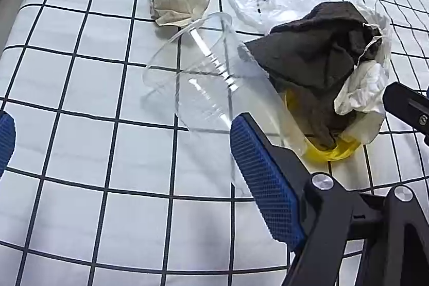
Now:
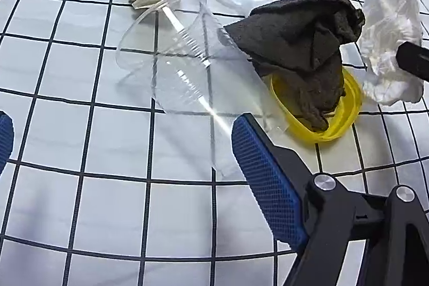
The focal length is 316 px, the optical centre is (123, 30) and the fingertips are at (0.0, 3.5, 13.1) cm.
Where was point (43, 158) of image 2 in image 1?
[67, 173]
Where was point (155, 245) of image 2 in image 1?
[174, 258]
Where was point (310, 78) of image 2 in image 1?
[324, 96]
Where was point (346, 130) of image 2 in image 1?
[356, 150]
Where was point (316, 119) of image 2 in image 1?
[325, 137]
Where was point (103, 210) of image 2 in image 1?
[125, 225]
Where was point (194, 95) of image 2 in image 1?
[216, 113]
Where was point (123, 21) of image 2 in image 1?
[146, 36]
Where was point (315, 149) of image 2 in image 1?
[328, 169]
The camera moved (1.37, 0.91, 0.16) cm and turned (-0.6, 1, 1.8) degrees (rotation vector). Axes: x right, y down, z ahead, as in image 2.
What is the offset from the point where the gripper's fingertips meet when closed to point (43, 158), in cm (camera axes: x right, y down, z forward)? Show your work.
Match in image 1: (67, 173)
Lens distortion: too large to triangulate
Estimated depth ≈ 17.4 cm
Right of the camera ≈ -4.8 cm
Down from the camera ≈ 7.6 cm
Offset = (right, down, depth) - fingertips = (-4.8, 7.6, 17.4) - (0.0, 3.5, 13.1) = (-4.8, 4.1, 4.3) cm
If I closed now, would that point be between the fingertips? no
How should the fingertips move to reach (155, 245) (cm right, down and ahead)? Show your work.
Match in image 1: (174, 258)
Lens distortion: too large to triangulate
Estimated depth ≈ 14.1 cm
Right of the camera ≈ 1.7 cm
Down from the camera ≈ 11.5 cm
Offset = (right, down, depth) - fingertips = (1.7, 11.5, 14.1) - (0.0, 3.5, 13.1) = (1.7, 8.0, 1.0) cm
If I closed now, would that point be between the fingertips? no
